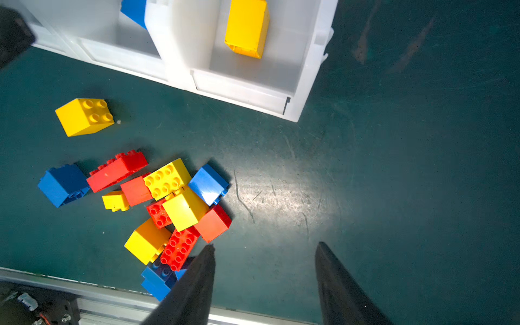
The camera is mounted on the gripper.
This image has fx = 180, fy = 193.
[INFO] the yellow brick @ (85, 116) ahead of fingertips along the approach axis (mm): 149
[INFO] axial distance tip to the blue lego @ (208, 184) (mm): 125
[INFO] the white plastic end bin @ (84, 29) approach depth from the gripper tips (mm): 157
[INFO] the blue brick @ (132, 12) depth value (mm): 178
[INFO] Fingers up or down in cam image for the blue brick @ (132, 12): up
